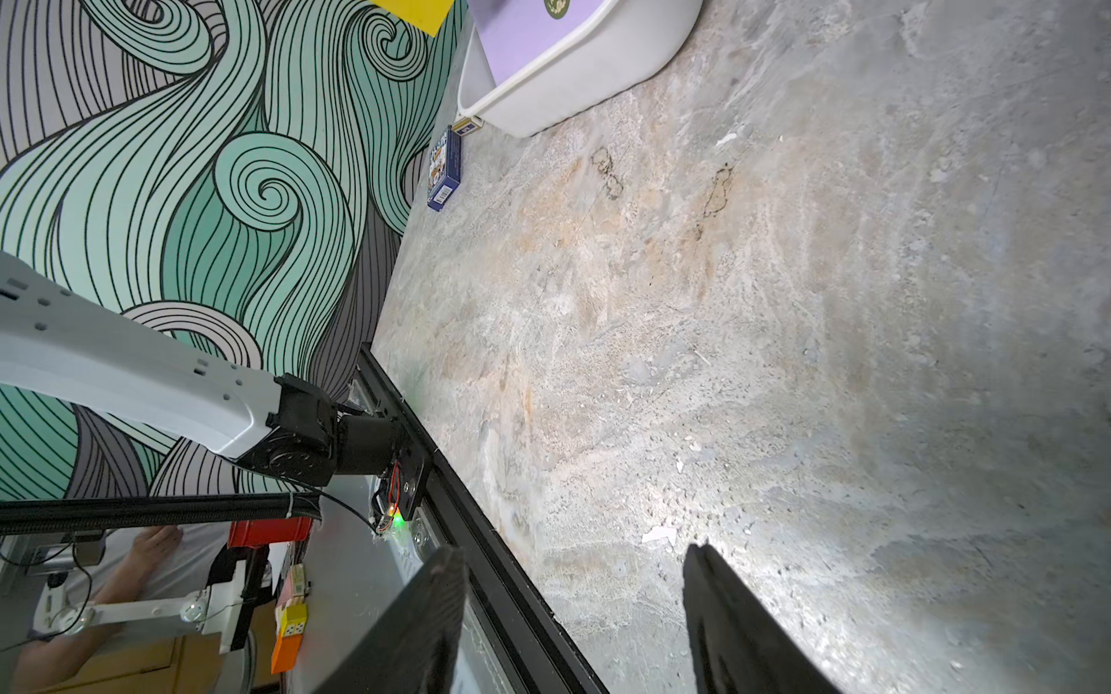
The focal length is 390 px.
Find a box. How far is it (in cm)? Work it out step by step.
Pixel: (445, 162)
Opposite edges: (443, 204), (447, 129)
Size in pixels = sqrt((447 - 443)**2 + (204 - 129)**2) = 75 px
Physical size ~ 9.7 cm
Distance from the camera = focal length * physical size / size in pixels = 390 * 9.7 / 75 = 50.4 cm
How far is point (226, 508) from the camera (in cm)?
62.0
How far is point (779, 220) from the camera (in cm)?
18.1
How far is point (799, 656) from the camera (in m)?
0.07
